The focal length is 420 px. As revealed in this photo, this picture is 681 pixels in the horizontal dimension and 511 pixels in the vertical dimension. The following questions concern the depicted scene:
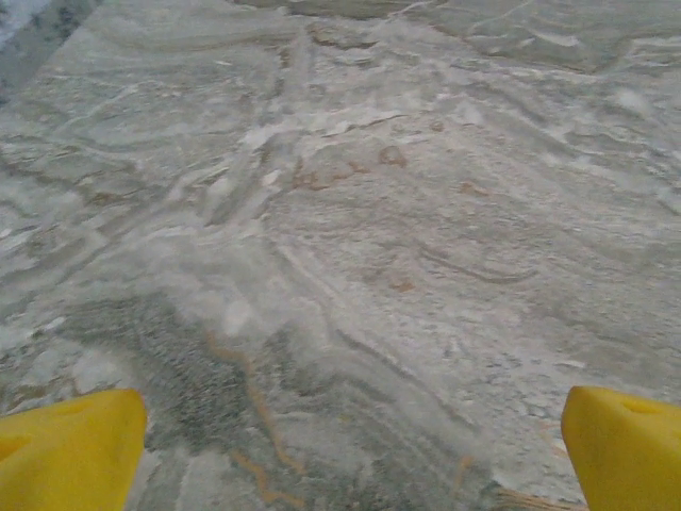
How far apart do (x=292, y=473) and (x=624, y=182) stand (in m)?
0.192

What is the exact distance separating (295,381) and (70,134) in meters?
0.199

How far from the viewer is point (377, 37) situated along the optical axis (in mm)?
278

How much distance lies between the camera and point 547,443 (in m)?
0.133

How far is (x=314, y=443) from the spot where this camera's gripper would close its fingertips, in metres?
0.052

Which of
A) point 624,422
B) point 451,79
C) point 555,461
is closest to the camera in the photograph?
point 624,422

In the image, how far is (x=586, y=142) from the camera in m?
0.213

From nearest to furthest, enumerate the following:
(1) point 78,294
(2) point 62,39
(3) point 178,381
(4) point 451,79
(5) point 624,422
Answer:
(5) point 624,422 → (3) point 178,381 → (1) point 78,294 → (4) point 451,79 → (2) point 62,39

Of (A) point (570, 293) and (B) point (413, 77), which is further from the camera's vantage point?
(B) point (413, 77)

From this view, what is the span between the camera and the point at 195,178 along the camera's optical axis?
0.210 m

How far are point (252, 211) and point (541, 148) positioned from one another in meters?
0.148

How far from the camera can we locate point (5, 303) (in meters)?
0.173

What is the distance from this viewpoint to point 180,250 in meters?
0.184

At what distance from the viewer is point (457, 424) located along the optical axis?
5.42 inches

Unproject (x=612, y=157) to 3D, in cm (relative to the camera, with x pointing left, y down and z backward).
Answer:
(-13.3, -4.9, -20.6)

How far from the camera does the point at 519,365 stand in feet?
0.485

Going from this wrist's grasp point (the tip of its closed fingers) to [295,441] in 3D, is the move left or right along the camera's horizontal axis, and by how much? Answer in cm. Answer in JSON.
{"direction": "left", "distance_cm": 1.8}

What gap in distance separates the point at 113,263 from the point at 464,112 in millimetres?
193

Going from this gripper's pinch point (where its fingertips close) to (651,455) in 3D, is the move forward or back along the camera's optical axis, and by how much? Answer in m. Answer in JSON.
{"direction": "back", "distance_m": 0.025}

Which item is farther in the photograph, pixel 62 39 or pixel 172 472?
pixel 62 39

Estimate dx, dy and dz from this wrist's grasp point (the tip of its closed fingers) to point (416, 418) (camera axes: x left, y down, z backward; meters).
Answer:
(-0.022, 0.019, -0.046)

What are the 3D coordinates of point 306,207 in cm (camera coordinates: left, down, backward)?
(1.8, -2.3, -19.6)

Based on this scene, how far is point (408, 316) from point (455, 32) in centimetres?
21.5

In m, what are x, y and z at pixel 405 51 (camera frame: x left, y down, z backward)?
(-0.039, -0.131, -0.267)

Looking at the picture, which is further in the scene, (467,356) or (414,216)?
(414,216)

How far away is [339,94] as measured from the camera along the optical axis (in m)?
0.245
